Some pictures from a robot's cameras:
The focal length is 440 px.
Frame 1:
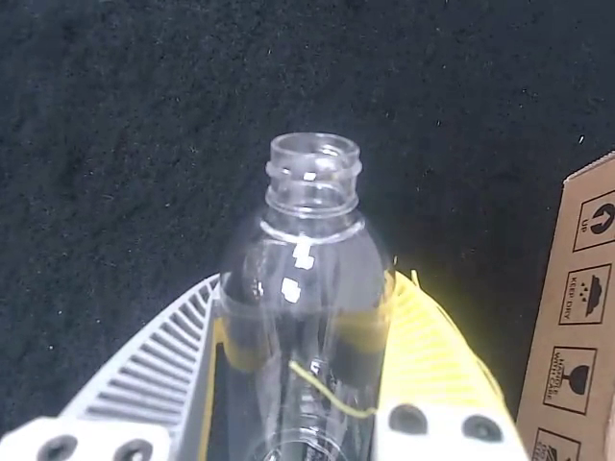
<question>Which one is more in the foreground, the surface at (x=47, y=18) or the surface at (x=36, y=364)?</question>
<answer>the surface at (x=36, y=364)</answer>
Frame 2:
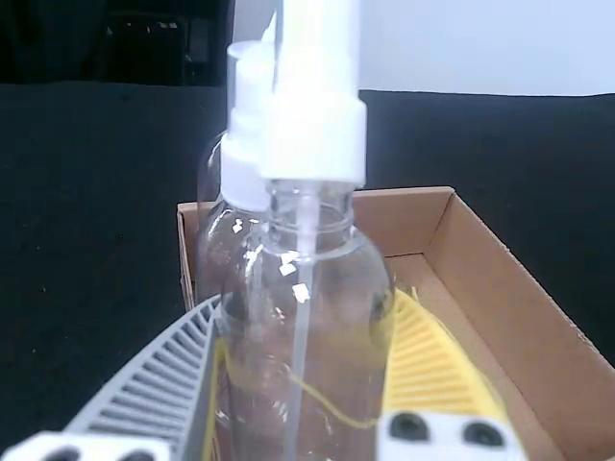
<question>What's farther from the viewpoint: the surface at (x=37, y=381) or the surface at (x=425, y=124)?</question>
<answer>the surface at (x=425, y=124)</answer>
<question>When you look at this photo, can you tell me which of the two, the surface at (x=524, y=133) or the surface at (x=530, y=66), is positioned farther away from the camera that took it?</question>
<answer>the surface at (x=530, y=66)</answer>
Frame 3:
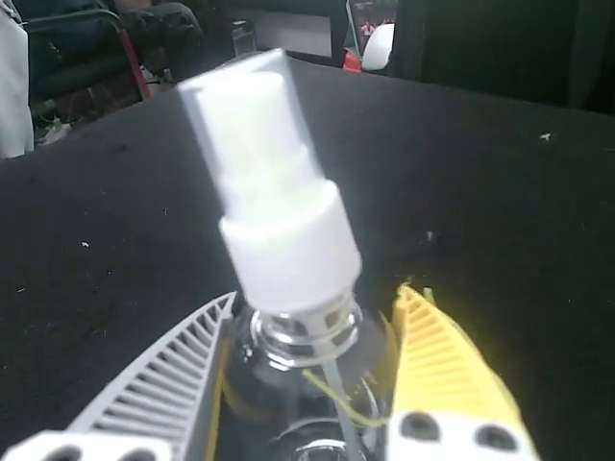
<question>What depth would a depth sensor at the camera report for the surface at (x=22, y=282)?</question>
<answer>9.6 inches</answer>
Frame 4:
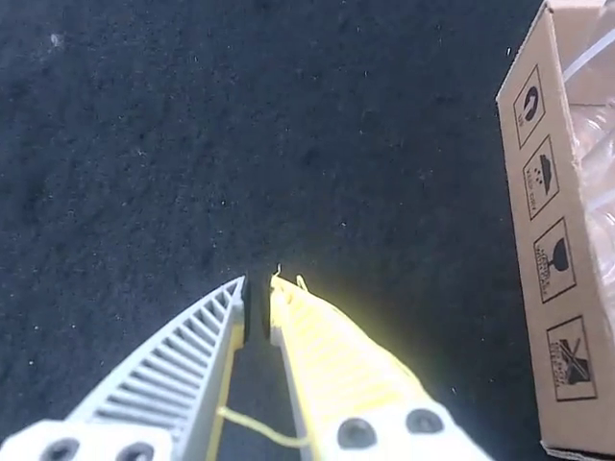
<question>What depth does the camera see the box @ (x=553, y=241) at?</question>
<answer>6.1 inches</answer>
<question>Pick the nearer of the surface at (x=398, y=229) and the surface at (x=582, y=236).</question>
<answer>the surface at (x=582, y=236)</answer>
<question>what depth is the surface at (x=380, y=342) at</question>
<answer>6.4 inches</answer>
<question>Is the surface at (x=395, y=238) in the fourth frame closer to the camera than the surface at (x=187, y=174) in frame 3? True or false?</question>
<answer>true</answer>
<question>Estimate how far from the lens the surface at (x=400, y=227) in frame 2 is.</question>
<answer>9.8 inches</answer>
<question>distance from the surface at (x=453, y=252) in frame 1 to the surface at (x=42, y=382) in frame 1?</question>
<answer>6.7 inches</answer>
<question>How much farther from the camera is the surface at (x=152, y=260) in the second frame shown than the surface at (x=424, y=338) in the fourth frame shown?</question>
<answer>2.5 inches</answer>
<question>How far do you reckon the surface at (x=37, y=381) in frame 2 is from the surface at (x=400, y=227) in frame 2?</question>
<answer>7.4 inches</answer>
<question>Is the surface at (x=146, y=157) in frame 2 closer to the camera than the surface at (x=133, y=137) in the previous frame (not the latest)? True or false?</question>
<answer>true</answer>
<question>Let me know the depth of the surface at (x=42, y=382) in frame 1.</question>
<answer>6.5 inches</answer>
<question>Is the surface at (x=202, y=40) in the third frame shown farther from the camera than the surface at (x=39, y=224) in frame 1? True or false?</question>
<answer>true</answer>
